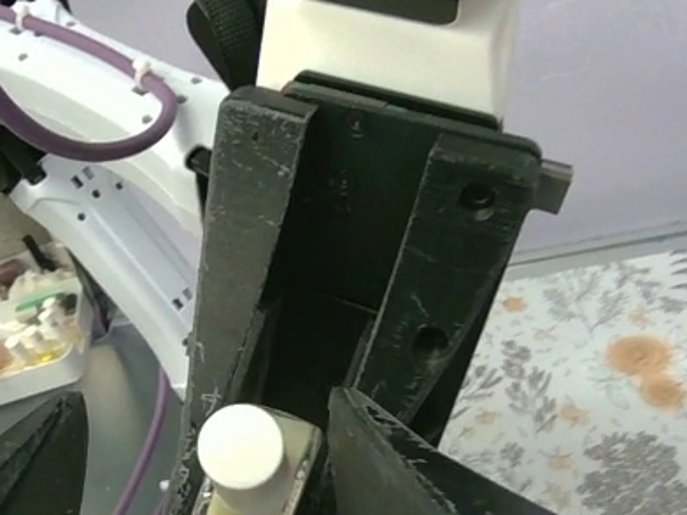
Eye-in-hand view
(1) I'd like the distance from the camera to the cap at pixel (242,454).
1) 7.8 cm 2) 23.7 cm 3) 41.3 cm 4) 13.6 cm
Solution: 4) 13.6 cm
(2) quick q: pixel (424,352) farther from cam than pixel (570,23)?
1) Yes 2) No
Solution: 2) No
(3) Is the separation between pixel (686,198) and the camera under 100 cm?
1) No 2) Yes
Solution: 2) Yes
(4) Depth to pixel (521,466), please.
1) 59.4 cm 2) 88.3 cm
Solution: 1) 59.4 cm
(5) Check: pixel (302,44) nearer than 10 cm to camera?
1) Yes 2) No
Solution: 2) No
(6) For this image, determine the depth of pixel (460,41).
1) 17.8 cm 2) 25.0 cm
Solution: 1) 17.8 cm
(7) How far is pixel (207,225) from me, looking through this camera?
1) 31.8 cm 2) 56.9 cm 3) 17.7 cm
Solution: 3) 17.7 cm
